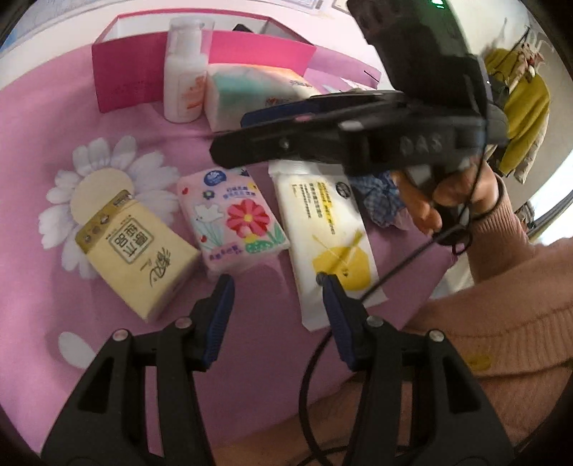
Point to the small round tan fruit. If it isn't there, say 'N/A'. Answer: N/A
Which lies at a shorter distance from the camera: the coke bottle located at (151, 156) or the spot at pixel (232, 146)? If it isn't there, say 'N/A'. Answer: N/A
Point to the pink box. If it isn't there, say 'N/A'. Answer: (129, 77)
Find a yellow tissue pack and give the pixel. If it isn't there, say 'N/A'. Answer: (134, 251)
